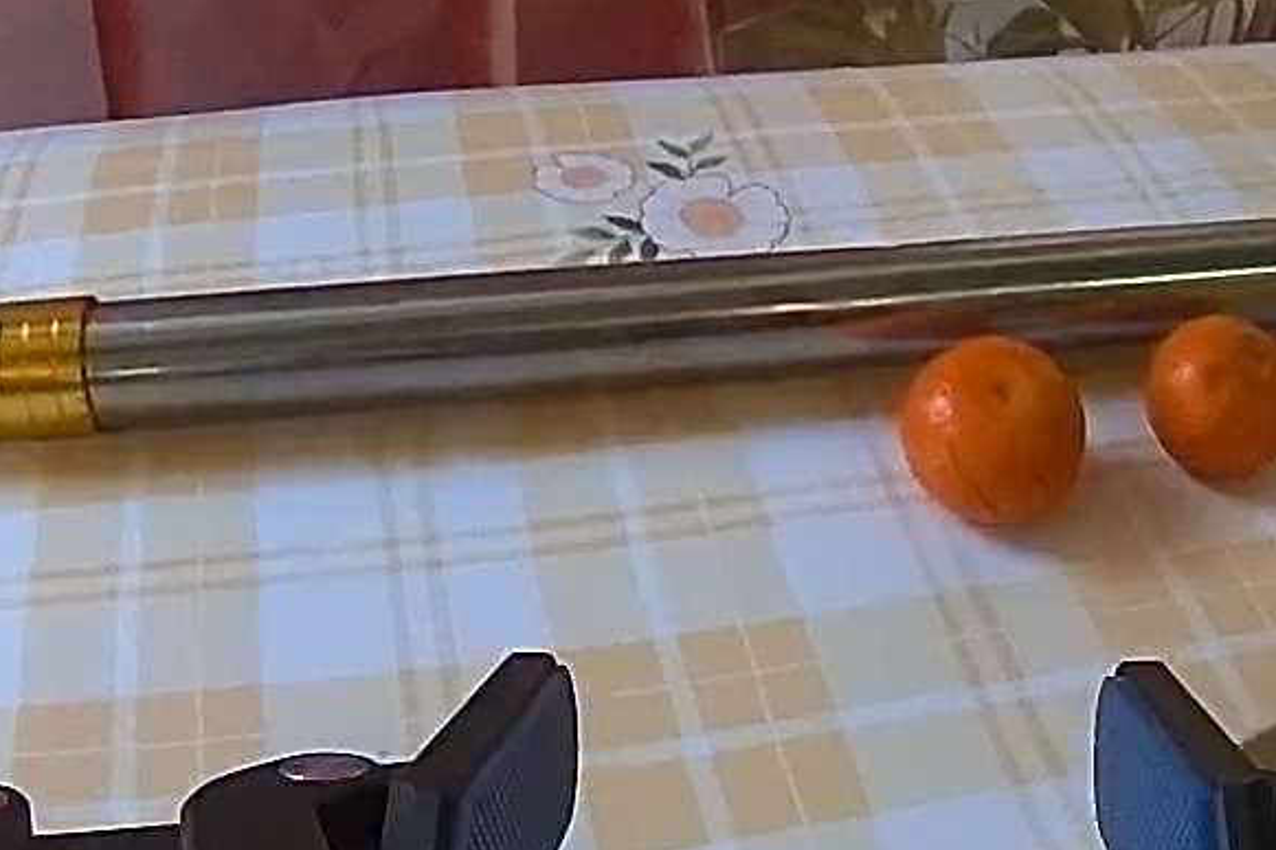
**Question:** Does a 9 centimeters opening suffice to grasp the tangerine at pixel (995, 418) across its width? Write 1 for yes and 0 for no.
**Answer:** 1

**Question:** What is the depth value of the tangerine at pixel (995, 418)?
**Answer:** roughly 32.8 centimeters

